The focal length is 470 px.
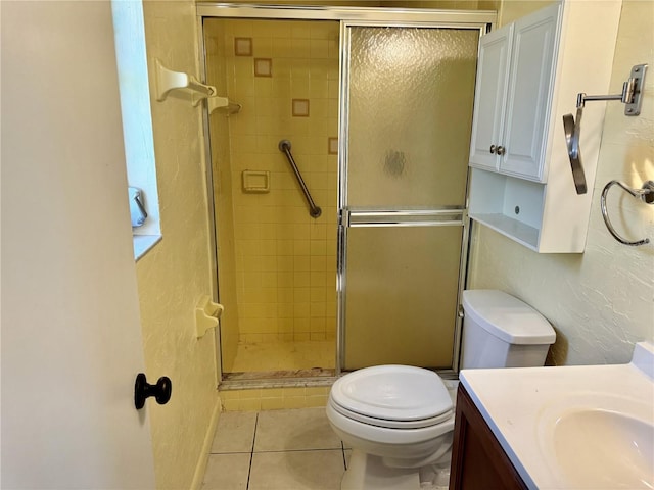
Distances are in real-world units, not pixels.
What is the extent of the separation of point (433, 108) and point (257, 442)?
1.68 metres

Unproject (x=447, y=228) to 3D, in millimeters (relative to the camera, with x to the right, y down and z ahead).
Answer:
(565, -79, 2199)

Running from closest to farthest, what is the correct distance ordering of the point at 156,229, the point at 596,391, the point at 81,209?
the point at 81,209
the point at 596,391
the point at 156,229

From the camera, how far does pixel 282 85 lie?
8.64 feet

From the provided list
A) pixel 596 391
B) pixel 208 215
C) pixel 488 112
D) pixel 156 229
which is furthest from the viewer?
pixel 208 215

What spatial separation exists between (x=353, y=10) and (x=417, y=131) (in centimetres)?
56

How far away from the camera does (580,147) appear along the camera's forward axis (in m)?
1.33

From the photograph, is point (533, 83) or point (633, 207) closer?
point (633, 207)

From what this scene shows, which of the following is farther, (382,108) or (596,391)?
(382,108)

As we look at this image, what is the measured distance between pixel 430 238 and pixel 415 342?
54cm

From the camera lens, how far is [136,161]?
1271 millimetres

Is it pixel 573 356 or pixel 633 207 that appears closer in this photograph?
pixel 633 207

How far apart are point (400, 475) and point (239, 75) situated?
2132mm

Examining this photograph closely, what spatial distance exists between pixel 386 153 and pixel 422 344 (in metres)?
0.97

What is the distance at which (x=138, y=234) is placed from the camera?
1.32 metres

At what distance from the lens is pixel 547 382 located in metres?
1.10

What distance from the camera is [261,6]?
189 cm

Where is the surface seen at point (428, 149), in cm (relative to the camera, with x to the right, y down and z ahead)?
(46, -43, 209)

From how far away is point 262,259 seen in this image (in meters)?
2.88

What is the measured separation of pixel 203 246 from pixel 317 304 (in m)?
1.15

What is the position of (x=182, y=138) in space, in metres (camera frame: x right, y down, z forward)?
(-0.50, -0.37, 1.61)

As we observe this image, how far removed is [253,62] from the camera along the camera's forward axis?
259 cm

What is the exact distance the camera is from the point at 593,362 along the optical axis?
54.6 inches
